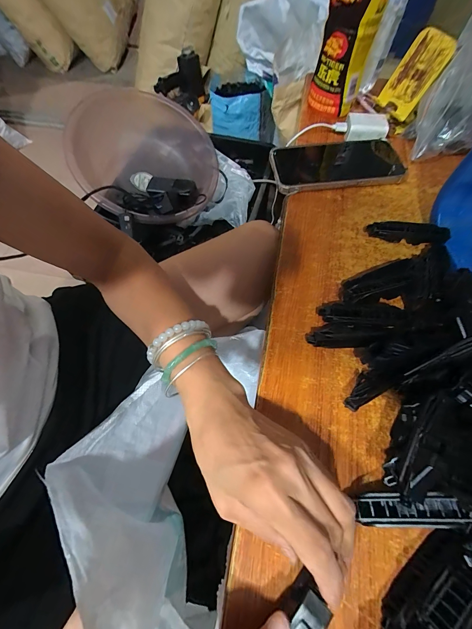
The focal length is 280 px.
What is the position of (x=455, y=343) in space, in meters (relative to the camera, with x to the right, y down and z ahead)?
(0.178, 0.024, 0.227)

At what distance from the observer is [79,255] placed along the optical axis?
0.26 metres

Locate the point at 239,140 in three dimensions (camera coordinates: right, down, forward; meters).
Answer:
(0.010, -0.569, 0.912)

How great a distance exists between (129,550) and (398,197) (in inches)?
19.87

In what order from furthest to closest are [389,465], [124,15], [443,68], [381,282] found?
1. [124,15]
2. [443,68]
3. [381,282]
4. [389,465]

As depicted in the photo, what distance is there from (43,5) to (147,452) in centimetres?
236.8

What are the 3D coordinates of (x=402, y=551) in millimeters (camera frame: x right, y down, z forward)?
(117, 167, 197)

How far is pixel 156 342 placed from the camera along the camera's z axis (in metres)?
0.24

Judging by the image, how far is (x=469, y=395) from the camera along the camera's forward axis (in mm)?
191

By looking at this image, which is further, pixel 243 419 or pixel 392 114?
pixel 392 114

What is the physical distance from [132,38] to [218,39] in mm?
1289

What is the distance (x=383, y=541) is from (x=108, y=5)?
2604 mm

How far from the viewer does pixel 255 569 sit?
192mm

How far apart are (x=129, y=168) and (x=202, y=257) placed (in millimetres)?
640

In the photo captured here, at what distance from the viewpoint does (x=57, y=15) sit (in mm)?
1566

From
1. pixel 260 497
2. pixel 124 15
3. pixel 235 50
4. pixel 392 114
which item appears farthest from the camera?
pixel 124 15

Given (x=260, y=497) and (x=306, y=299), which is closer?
(x=260, y=497)

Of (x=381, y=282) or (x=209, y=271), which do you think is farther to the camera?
(x=209, y=271)

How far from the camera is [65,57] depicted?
5.504 ft

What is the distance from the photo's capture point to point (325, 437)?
0.23 m

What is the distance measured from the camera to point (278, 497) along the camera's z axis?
0.504 feet

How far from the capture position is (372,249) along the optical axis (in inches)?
12.56

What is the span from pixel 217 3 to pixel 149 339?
1349mm
